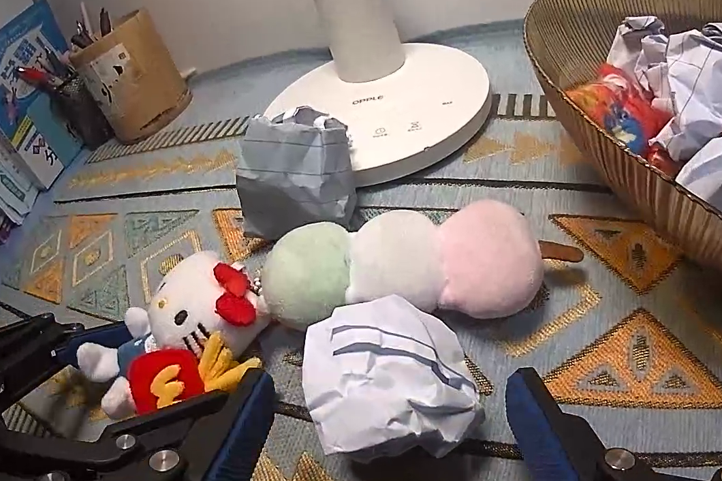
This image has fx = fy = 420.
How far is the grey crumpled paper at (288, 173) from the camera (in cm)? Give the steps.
Actual size: about 5.5 cm
Edge pixels: (236, 183), (350, 163)
Size in pixels = sqrt((350 - 236)^2 + (183 - 163)^2) = 116 px
Depth = focal length * actual size / size in pixels = 420 * 5.5 / 116 = 19.9 cm
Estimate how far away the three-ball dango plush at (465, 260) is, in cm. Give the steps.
Actual size: about 12.7 cm
Edge pixels: (261, 285), (576, 248)
Size in pixels = sqrt((576 - 261)^2 + (285 - 248)^2) = 317 px
Depth = focal length * actual size / size in pixels = 420 * 12.7 / 317 = 16.8 cm
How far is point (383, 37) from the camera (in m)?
0.252
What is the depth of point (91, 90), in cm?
31.5
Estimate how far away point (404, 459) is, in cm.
13.8
